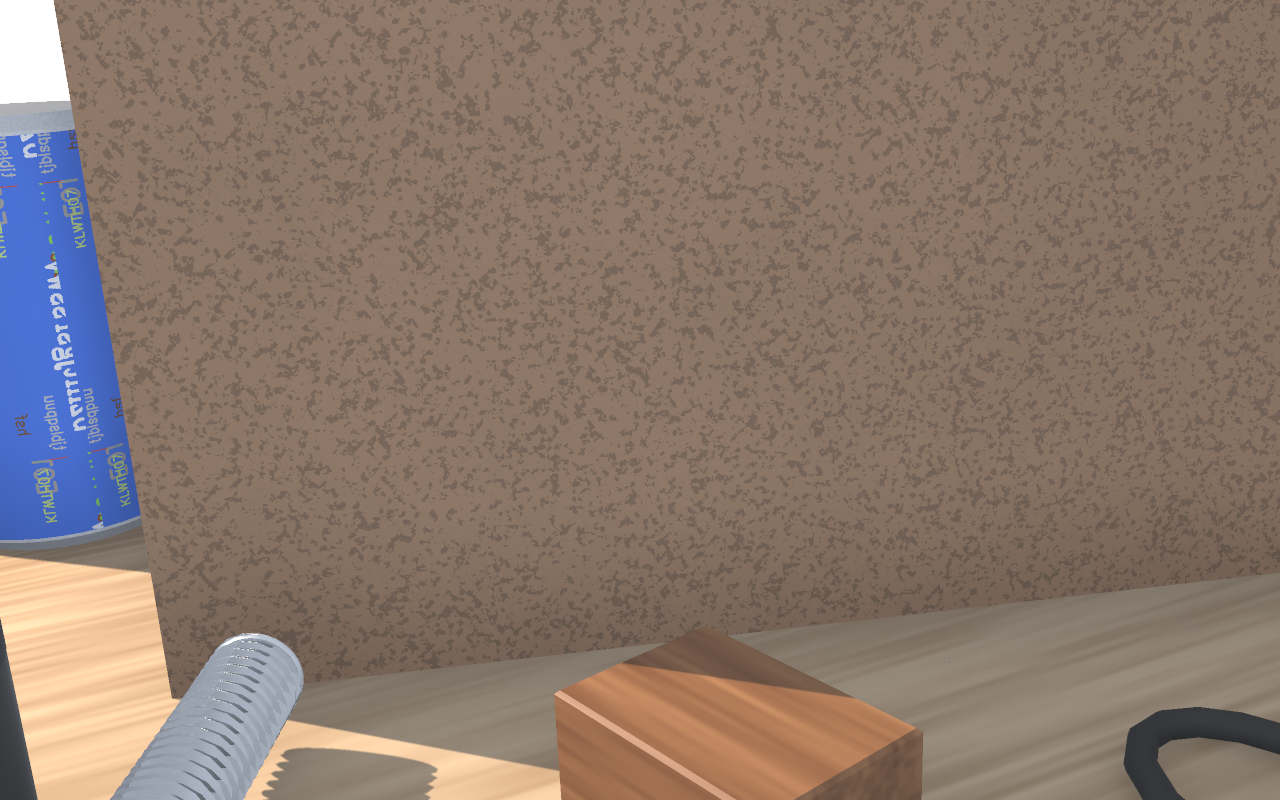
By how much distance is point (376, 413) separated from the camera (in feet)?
0.91

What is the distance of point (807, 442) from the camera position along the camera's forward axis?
0.971 feet

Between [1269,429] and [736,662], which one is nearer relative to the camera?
[736,662]

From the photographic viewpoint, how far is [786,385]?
291 mm

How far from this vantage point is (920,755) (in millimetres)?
219

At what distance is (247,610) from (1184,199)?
0.750ft

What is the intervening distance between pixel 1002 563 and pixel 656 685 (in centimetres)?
11.6

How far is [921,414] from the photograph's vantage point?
29.8cm

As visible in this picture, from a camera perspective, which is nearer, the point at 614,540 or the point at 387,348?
the point at 387,348

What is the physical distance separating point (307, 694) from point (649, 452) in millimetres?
93

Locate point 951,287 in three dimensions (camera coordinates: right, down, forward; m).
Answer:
(0.070, -0.025, 0.290)

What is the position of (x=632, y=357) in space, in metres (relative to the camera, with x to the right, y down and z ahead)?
(-0.002, -0.009, 0.284)

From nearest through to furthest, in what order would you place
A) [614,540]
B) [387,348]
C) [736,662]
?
[736,662]
[387,348]
[614,540]

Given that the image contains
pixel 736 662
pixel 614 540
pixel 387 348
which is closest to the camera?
pixel 736 662

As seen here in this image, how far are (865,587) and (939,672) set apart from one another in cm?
3.0

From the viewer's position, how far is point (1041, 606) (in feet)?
1.03

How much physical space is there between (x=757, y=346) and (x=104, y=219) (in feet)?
0.45

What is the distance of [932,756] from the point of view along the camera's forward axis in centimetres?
25.6

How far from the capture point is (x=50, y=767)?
0.871 feet

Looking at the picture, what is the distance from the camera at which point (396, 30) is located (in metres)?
0.26

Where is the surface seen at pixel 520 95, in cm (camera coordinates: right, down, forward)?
(-2.4, -6.2, 26.4)

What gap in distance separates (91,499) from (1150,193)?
0.29 metres
